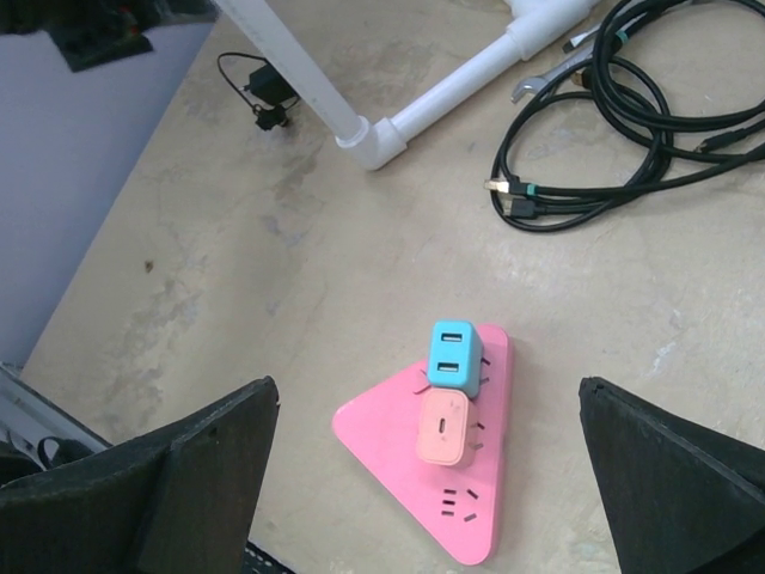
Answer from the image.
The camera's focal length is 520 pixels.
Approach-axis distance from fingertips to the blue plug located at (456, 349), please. About 10.3 cm
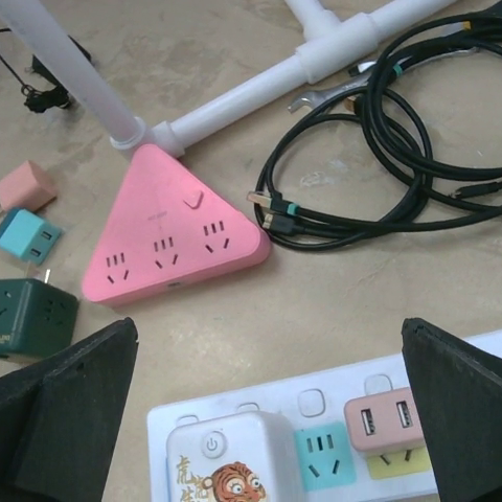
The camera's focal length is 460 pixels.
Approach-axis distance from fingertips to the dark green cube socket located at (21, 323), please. About 10.9 cm
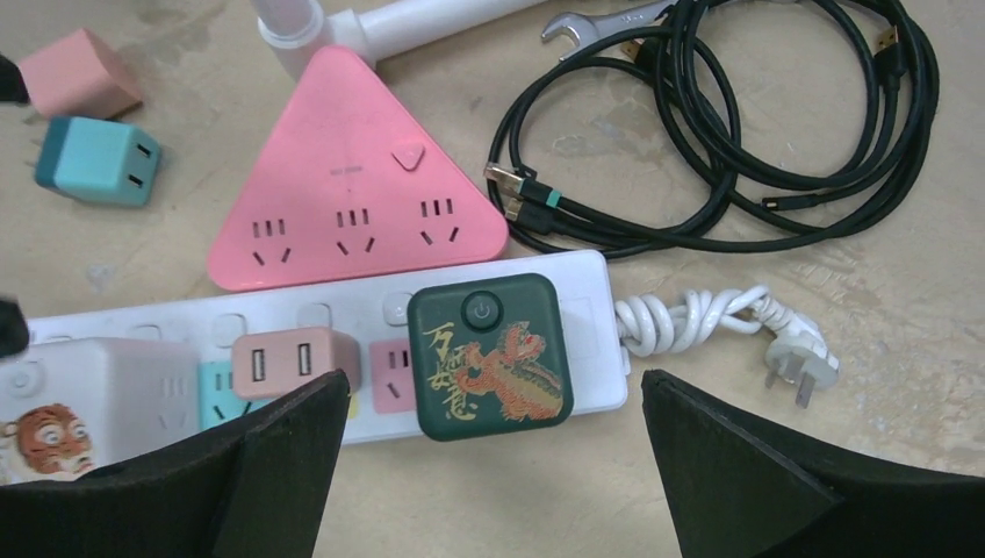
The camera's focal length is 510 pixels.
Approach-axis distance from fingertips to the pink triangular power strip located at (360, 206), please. About 11.6 cm
